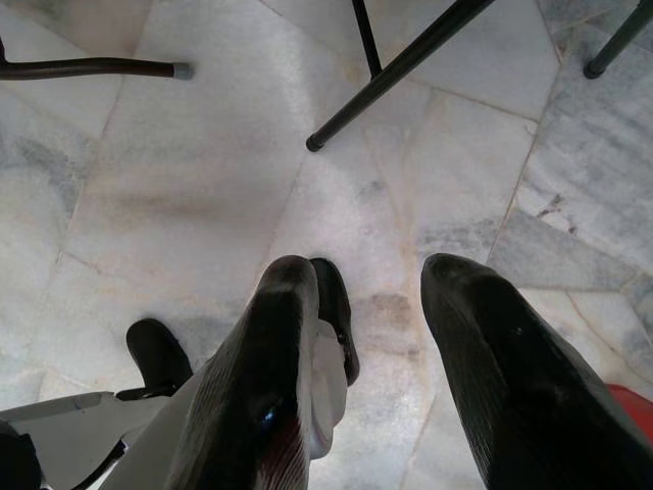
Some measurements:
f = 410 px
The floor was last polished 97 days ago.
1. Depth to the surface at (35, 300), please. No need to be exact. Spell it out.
Sixty-seven centimetres.
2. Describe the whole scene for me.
The camera looks down at a floor of irregular grey and white marble slabs. Dark tubular furniture legs come in from the top, and two dark, ridged gripper fingers reach up from the bottom. Two rounded black shapes and some pale grey parts are visible around the left finger.
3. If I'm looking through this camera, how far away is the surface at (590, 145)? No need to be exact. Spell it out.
Sixty-two centimetres.
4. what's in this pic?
A downward view of a marble slab floor with two dark gripper fingers at the bottom and dark furniture legs at the top.
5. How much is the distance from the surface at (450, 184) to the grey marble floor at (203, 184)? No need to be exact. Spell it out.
Thirty-nine centimetres.
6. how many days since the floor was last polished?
It was last polished 97 days ago.
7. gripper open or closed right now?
It's open, with a clear gap between the fingers.
